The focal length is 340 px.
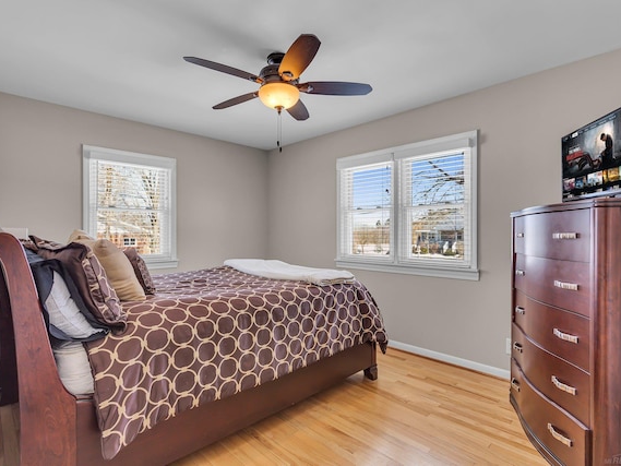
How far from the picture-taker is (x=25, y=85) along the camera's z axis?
2955mm

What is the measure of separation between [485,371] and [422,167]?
1.99 metres

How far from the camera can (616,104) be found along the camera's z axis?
7.67ft

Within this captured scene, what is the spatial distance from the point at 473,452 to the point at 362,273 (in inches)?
88.5

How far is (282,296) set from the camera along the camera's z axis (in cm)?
226

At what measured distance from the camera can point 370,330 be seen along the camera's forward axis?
274 cm

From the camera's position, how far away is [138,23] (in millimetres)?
2096

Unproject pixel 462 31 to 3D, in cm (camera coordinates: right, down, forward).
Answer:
(95, -127, 214)

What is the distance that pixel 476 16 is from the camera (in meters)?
1.99

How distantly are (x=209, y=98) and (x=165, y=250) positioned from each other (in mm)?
1915

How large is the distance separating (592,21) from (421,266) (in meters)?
2.22

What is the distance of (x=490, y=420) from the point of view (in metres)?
2.21

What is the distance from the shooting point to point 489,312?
2.98 meters

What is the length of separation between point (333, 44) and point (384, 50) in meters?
0.37

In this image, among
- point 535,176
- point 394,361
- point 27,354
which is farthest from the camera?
point 394,361

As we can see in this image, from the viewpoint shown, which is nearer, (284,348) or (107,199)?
(284,348)

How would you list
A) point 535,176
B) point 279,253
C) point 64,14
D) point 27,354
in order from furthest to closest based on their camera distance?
point 279,253
point 535,176
point 64,14
point 27,354

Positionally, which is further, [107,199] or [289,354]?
[107,199]

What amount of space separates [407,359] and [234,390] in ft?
6.66

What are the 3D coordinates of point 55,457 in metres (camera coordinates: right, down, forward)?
(-1.04, 0.92, 1.42)

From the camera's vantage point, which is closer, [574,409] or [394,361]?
[574,409]

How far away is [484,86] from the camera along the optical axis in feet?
9.71

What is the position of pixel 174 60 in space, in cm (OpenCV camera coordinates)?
(-100, -127, 254)
